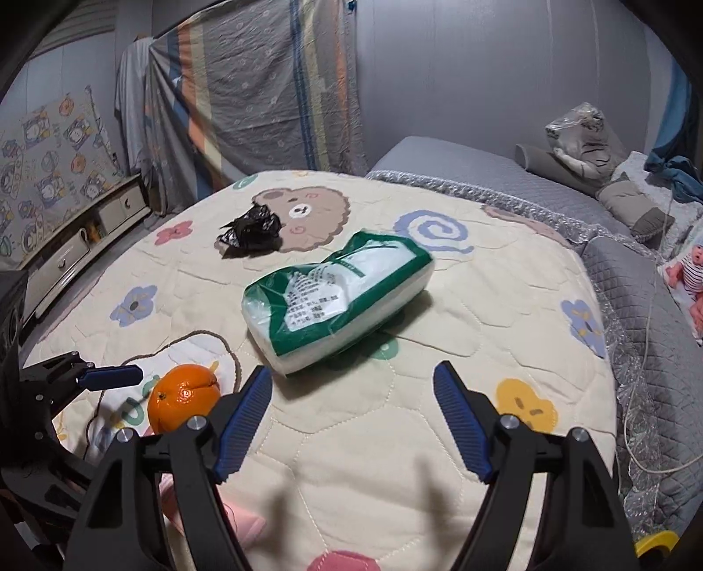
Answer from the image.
(1) Depth of the orange from the viewer?
Solution: 14.9 cm
(2) Estimate the distance between the camera and point (233, 443).
Solution: 6.9 cm
(3) Estimate, in the real 3D scene, the distance from the tissue pack seen at (333, 298) to point (347, 453).
Solution: 10.7 cm
